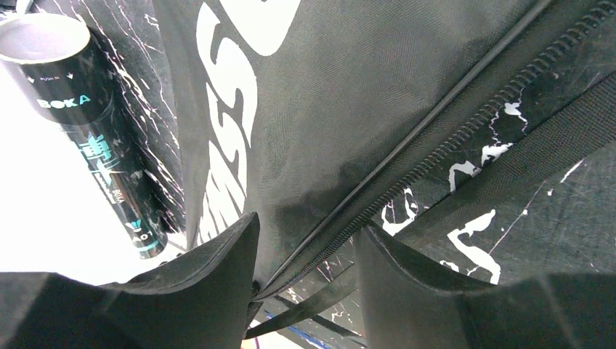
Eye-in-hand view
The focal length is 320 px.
**Question:** Tell me if the spot at (581,129) is beyond 7 centimetres from the camera. Reply YES or NO.
**Answer:** YES

**Question:** Straight-line distance, the spot at (66,267) to the spot at (581,129)? A rough figure will do. Reply in plain English.
**Answer:** ~87 centimetres

**Question:** i need the depth for the spot at (349,232)
A rough figure will do. Reply in plain English.
**Answer:** Looks like 14 centimetres.

**Question:** does the spot at (598,41) sit further than 20 centimetres away from the lens
Reply YES or NO.
**Answer:** NO

**Question:** Any idea how far the spot at (349,232) is from the spot at (576,266)? A rough figure will do. Reply in plain English.
**Answer:** About 10 centimetres.

